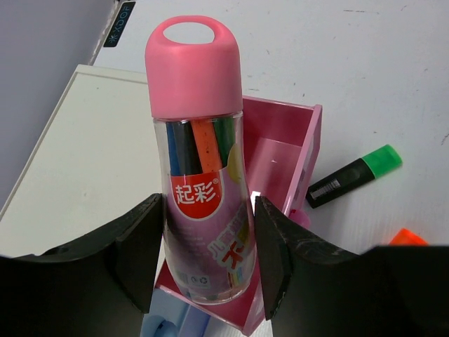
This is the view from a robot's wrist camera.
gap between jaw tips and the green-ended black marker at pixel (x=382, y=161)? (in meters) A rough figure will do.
roughly 0.23 meters
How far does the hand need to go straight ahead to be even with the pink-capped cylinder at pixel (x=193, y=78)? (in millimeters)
roughly 15 millimeters
